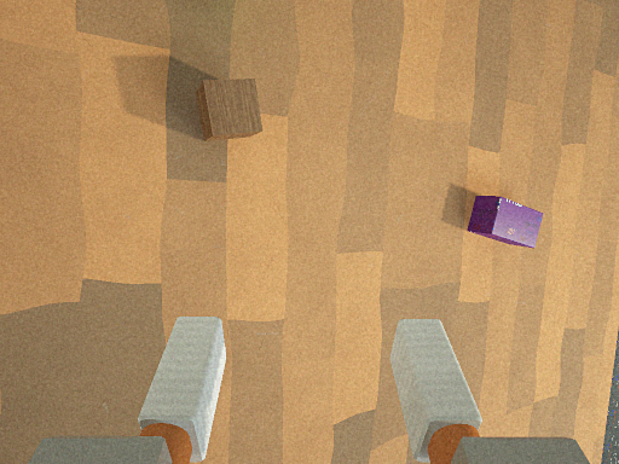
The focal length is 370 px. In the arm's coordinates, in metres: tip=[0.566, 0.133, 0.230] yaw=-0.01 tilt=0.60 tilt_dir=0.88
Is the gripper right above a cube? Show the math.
Cube: pixel (229, 109)
Going straight down, the gripper lands at: (190, 234)
Error right in the image: about 0.022 m
Error up in the image: about 0.090 m
Image right, in the arm's axes = (cos(yaw), sin(yaw)) = (cos(-0.01), sin(-0.01)) = (1.000, -0.010)
Image up, in the arm's axes = (-sin(yaw), cos(yaw)) = (0.010, 1.000)
Move = error right * image right + error up * image up = 0.022 * (1.000, -0.010) + 0.090 * (0.010, 1.000) = (0.023, 0.090) m
Goal = tip + move = (0.566, 0.133) + (0.023, 0.090) = (0.589, 0.223) m
Length of the move = sqrt(0.023^2 + 0.090^2) = 0.093 m
Lined up (within 0.02 m)? 0.093 >= 0.02, so no
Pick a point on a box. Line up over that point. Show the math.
Box: pixel (504, 221)
Going straight down, the gripper lands at: (190, 234)
Error right in the image: about 0.312 m
Error up in the image: about 0.007 m
Image right, in the arm's axes = (cos(yaw), sin(yaw)) = (cos(-0.01), sin(-0.01)) = (1.000, -0.010)
Image up, in the arm's axes = (-sin(yaw), cos(yaw)) = (0.010, 1.000)
Move = error right * image right + error up * image up = 0.312 * (1.000, -0.010) + 0.007 * (0.010, 1.000) = (0.312, 0.004) m
Goal = tip + move = (0.566, 0.133) + (0.312, 0.004) = (0.878, 0.137) m
Length of the move = sqrt(0.312^2 + 0.004^2) = 0.312 m
Lined up already (within 0.02 m)? 0.312 >= 0.02, so no
